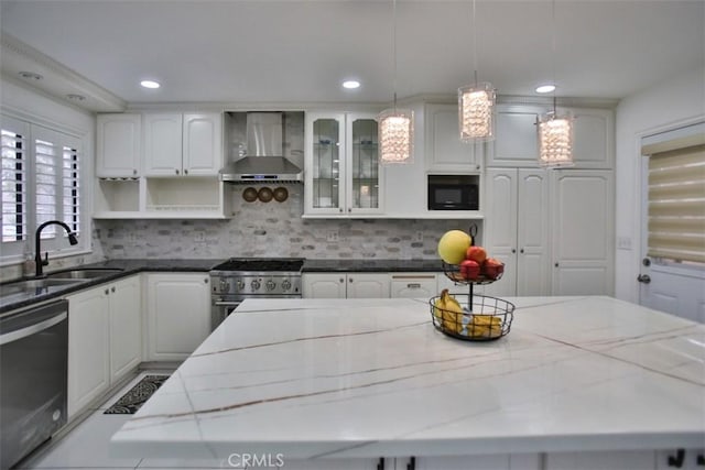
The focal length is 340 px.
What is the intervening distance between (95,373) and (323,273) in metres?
1.76

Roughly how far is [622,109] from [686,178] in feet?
3.03

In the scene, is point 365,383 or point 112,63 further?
point 112,63

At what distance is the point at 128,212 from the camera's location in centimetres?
326

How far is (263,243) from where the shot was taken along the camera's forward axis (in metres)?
3.52

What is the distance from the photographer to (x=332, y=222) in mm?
3516

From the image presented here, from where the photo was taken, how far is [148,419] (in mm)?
736

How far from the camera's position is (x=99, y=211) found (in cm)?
325

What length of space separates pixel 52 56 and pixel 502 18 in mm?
2881

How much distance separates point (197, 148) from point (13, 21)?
1439 millimetres

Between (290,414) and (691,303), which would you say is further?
(691,303)

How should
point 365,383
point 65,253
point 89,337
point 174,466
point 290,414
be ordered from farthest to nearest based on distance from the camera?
point 65,253 > point 89,337 > point 174,466 > point 365,383 > point 290,414

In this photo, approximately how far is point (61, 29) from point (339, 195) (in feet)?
7.06

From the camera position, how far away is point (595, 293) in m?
3.17

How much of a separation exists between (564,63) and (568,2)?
2.46ft

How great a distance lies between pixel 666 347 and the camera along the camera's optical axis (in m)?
1.17

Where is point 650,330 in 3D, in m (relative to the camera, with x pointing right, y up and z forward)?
(1.17, -0.38, 1.34)

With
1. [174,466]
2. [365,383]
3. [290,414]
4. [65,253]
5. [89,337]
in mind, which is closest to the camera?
[290,414]

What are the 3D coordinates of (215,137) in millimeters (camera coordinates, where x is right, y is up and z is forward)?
(-1291, 923, 3211)

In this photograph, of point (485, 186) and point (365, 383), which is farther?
point (485, 186)

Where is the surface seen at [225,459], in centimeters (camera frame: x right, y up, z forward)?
(-27, -47, 71)

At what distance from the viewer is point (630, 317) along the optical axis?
60.0 inches

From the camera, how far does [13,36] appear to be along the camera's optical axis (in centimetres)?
204
